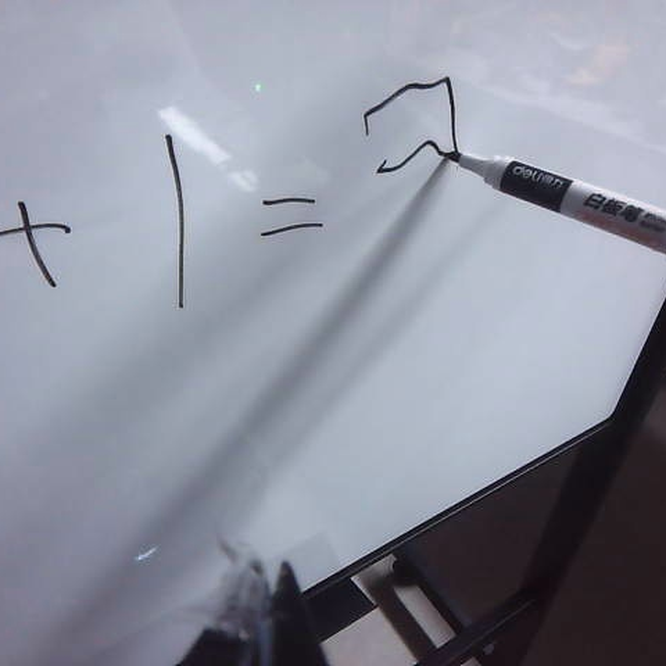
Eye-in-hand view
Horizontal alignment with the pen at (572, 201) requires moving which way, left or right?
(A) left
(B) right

B

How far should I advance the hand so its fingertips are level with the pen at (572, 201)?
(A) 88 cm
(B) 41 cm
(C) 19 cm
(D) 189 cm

C

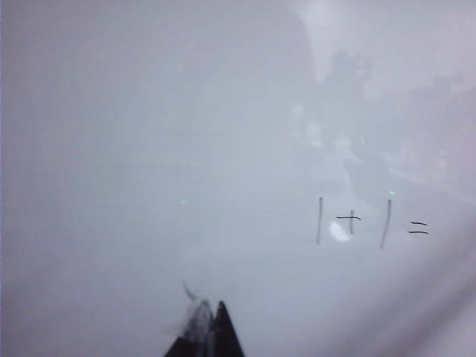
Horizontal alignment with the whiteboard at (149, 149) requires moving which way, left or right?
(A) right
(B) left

B

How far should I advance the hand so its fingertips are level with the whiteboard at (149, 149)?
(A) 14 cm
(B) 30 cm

B

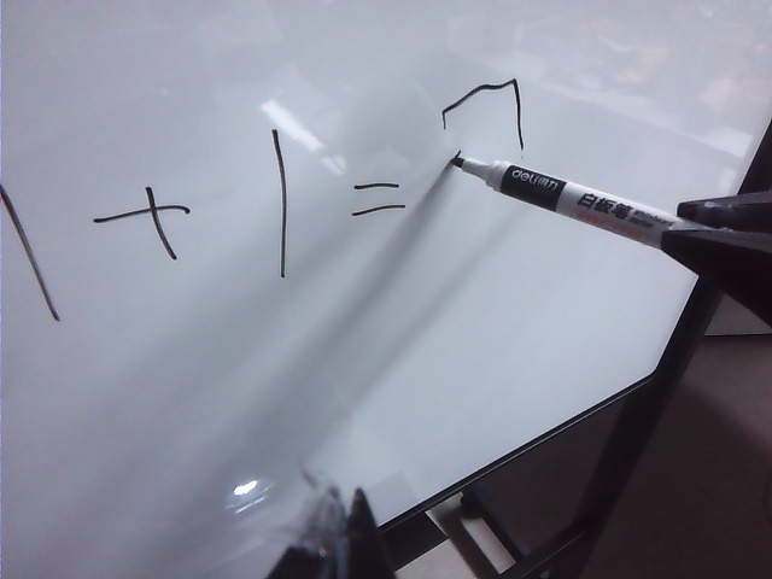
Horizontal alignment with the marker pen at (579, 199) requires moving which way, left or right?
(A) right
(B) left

A

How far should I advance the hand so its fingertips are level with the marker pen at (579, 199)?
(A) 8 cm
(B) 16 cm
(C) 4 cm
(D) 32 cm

B

